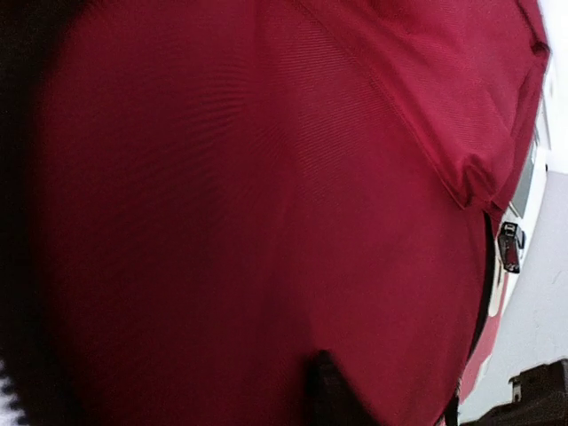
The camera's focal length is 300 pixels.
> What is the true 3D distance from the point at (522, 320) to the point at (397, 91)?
81.4 cm
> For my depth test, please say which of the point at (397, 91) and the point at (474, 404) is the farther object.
the point at (474, 404)
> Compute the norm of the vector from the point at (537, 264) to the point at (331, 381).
87.7 cm
